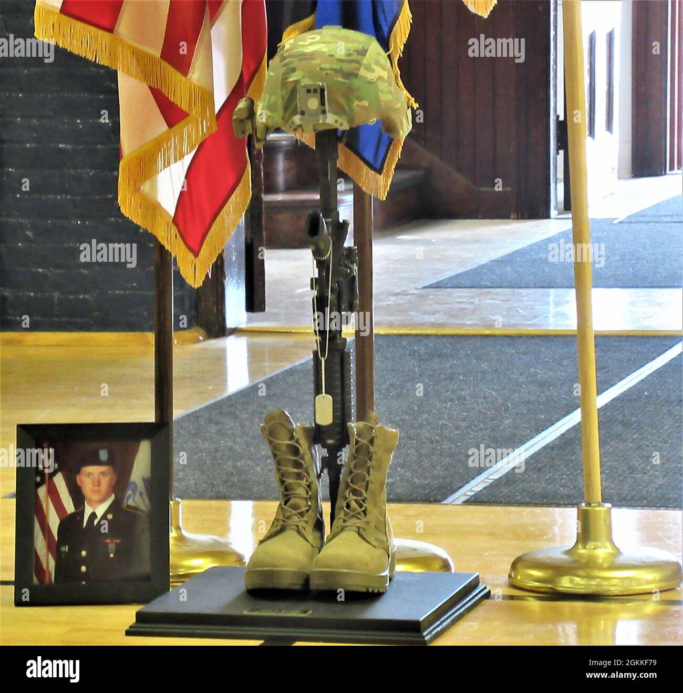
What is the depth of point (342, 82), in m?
5.349
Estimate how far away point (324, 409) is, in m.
5.445
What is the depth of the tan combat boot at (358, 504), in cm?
542.1
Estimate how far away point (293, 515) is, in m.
5.453
